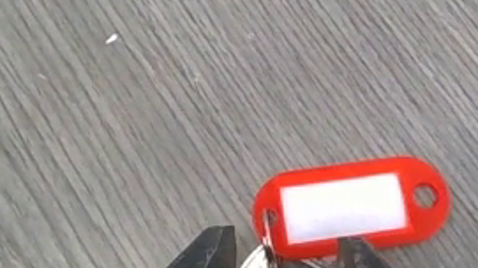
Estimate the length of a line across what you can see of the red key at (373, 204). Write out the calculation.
Physical size ≈ 4.8 cm
Edge pixels: (255, 221), (449, 194)
Size in pixels = √((449 − 255)² + (221 − 194)²) = 196 px
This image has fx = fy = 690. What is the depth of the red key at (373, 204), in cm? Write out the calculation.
Distance = focal length × physical size / size in pixels = 690 × 4.8 / 196 = 16.9 cm
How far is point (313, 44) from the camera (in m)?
0.183
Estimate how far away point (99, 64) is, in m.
0.179
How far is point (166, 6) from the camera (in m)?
0.184
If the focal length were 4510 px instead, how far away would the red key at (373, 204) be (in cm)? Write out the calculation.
Distance = focal length × physical size / size in pixels = 4510 × 4.8 / 196 = 110.4 cm
